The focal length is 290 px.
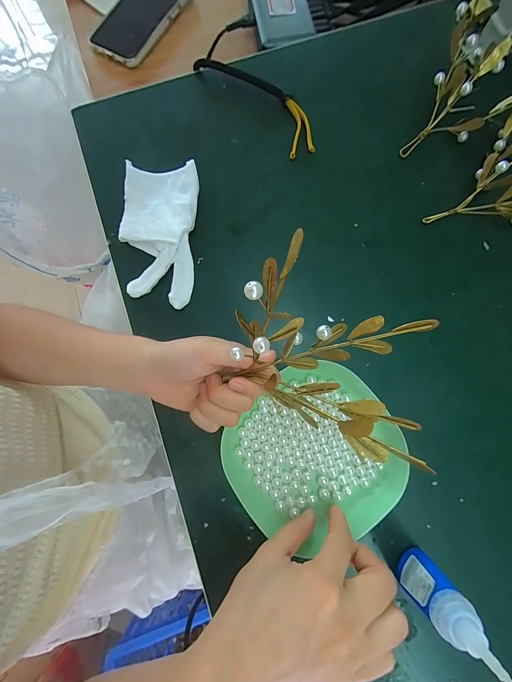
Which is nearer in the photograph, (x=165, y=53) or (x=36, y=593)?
(x=36, y=593)

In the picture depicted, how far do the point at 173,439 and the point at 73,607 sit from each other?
229mm

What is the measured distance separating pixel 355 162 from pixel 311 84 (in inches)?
5.61

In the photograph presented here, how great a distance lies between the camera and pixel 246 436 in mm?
267

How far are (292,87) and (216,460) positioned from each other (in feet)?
1.485

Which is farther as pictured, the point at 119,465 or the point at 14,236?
the point at 14,236

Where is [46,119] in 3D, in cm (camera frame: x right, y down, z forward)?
(-31.3, -33.2, 42.7)

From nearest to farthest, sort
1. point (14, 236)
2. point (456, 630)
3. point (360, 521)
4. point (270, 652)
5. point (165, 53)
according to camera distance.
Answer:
point (270, 652)
point (456, 630)
point (360, 521)
point (165, 53)
point (14, 236)

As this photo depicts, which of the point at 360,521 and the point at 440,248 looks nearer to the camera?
the point at 360,521

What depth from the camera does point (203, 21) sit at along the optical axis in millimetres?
420

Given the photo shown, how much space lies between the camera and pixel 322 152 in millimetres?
325

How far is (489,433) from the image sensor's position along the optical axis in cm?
27.5

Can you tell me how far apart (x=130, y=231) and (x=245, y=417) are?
0.223 m

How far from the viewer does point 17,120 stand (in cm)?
42.2

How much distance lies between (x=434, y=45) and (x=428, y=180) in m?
0.179

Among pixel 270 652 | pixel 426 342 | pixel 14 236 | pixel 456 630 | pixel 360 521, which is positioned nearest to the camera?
pixel 270 652

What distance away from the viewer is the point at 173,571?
385mm

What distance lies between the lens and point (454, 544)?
258mm

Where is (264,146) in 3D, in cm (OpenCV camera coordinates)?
(1.0, -22.5, 33.1)

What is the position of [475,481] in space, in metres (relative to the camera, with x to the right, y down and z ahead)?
(0.205, 0.131, 0.267)

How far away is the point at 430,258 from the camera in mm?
308

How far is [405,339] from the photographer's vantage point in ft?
0.950

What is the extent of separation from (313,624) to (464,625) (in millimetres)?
103
